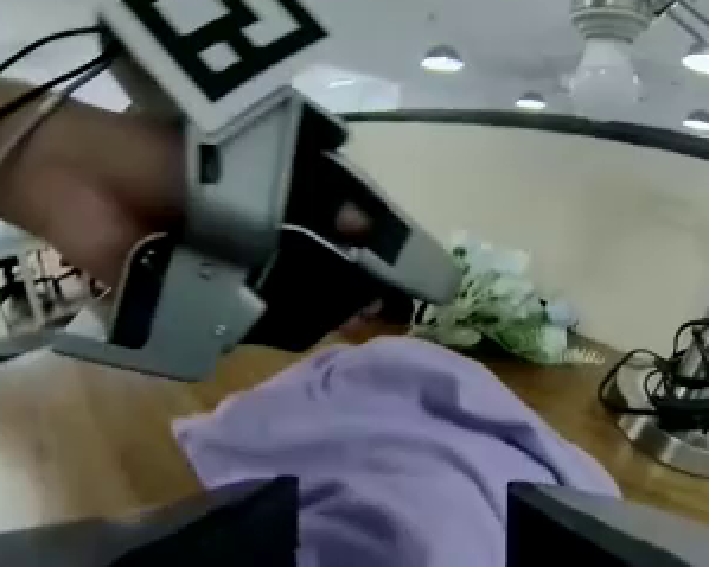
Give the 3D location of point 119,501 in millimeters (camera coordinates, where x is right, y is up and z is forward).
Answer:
(-158, -138, 192)

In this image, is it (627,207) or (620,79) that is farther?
(627,207)

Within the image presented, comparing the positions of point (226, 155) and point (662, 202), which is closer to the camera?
point (226, 155)

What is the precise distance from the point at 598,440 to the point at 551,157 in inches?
13.44

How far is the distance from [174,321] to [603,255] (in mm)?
448

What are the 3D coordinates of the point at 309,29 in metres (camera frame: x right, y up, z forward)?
(-0.020, 0.100, 0.127)

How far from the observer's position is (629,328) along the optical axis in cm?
36.0

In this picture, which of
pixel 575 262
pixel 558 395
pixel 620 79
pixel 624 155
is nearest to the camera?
pixel 620 79

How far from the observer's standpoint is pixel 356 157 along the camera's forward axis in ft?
2.19

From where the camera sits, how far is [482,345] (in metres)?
0.37

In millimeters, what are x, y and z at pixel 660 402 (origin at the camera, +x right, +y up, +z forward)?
(242, -93, 215)

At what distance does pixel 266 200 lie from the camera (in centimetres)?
12.3

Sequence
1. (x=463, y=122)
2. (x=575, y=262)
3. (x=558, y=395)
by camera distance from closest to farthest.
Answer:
(x=558, y=395), (x=575, y=262), (x=463, y=122)

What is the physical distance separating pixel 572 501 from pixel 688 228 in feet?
1.39

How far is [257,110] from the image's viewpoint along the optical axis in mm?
122

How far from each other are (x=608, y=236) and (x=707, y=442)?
0.857ft

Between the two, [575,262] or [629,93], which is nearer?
[629,93]

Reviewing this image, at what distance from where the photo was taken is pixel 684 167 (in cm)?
28.9

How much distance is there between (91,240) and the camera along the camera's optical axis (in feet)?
0.43

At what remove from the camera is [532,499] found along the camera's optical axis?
5.4cm

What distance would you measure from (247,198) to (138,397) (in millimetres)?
263

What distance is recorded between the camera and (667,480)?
19.0 cm

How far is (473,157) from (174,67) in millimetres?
454
